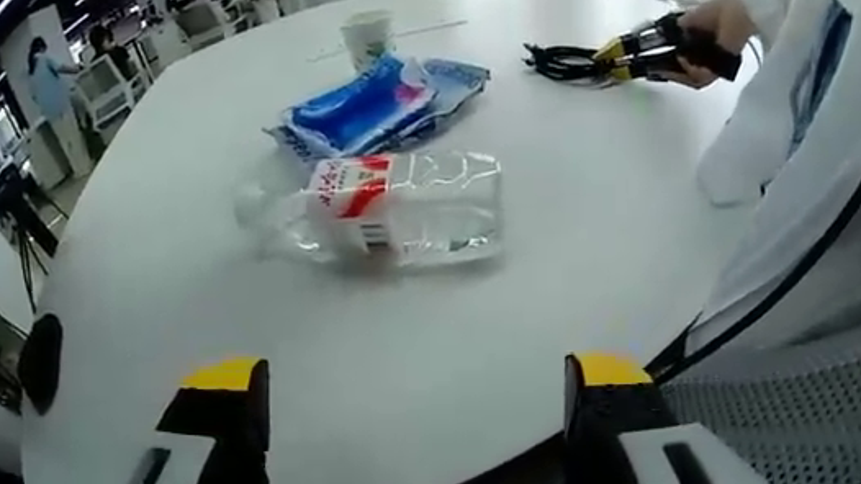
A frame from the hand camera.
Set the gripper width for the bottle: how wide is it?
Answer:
Probably around 2.4 inches.
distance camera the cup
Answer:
I'd estimate 14.0 inches.
